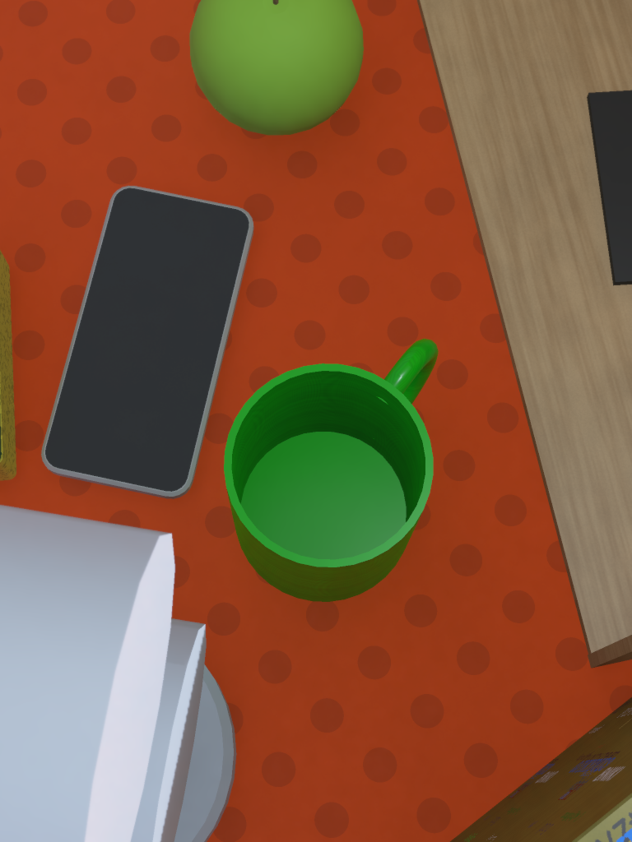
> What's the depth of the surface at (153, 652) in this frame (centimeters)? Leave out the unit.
30.4
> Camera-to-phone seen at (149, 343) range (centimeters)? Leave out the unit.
62.5
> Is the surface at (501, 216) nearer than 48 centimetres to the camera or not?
no
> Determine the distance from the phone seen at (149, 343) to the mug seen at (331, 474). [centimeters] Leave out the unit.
10.4
